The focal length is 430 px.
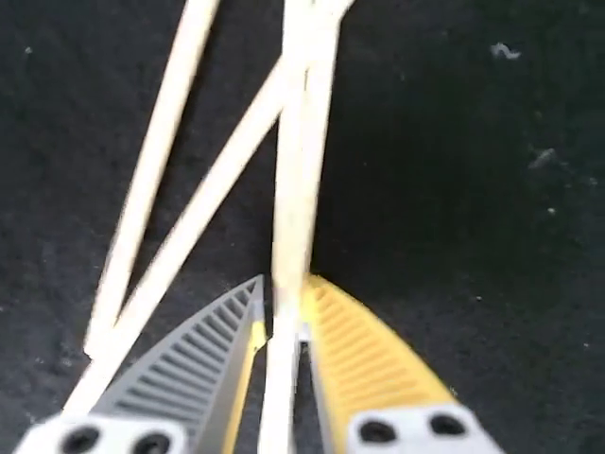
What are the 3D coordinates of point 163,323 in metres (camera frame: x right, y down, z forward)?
(-0.041, 0.032, 0.137)

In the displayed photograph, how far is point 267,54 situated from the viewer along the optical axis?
10.5cm

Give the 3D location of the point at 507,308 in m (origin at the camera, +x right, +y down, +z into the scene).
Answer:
(0.060, 0.024, 0.121)

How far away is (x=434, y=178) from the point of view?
0.364 feet

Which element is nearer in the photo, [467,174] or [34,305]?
[467,174]

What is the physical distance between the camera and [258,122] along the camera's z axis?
11.1 centimetres

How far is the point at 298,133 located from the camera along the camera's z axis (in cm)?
11.0

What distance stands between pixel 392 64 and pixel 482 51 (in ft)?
0.066

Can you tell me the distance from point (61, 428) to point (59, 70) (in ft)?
0.286

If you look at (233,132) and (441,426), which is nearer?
(441,426)

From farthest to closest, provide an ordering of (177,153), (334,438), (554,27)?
(177,153)
(554,27)
(334,438)

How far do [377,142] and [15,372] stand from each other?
144mm

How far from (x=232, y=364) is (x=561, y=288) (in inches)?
3.54

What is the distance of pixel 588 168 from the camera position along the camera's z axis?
0.346ft

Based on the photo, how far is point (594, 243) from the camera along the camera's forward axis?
4.39 inches

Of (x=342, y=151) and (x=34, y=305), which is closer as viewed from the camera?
(x=342, y=151)

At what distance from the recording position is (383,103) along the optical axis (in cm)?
10.6

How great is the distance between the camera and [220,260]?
126 millimetres

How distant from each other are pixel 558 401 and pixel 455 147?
0.279 ft

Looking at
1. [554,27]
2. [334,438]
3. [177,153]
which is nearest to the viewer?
[334,438]

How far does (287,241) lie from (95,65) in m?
0.068

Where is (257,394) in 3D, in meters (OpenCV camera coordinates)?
(-0.011, 0.054, 0.135)

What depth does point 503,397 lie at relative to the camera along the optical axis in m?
0.130
